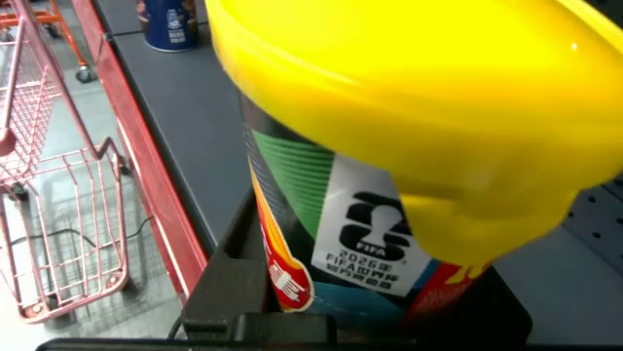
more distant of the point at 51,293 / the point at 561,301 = the point at 51,293
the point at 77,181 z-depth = 128.6 centimetres
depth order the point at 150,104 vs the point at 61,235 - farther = the point at 61,235
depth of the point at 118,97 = 34.7 centimetres
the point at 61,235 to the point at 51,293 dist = 22.4 centimetres
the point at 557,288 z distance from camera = 25.9 centimetres
